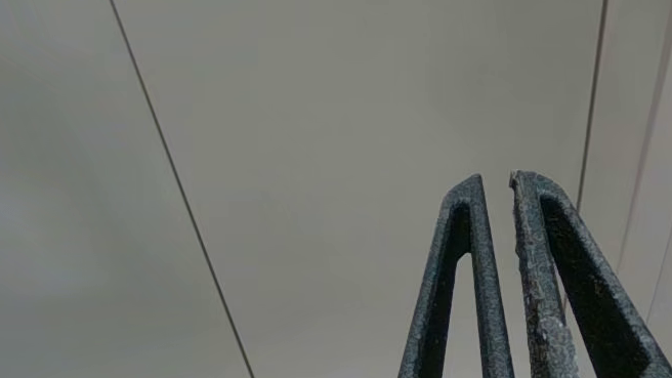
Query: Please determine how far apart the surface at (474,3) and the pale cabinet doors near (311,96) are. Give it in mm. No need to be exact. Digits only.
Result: 128
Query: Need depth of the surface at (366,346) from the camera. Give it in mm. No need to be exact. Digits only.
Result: 643
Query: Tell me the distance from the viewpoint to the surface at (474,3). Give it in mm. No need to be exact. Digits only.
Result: 428
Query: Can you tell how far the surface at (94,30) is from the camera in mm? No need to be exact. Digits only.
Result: 442
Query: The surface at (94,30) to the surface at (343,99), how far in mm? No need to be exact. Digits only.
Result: 159
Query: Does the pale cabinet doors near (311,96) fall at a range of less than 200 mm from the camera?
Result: no
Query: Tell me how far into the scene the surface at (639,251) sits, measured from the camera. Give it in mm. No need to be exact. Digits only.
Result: 531
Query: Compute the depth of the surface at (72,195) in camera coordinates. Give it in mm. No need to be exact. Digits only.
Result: 521
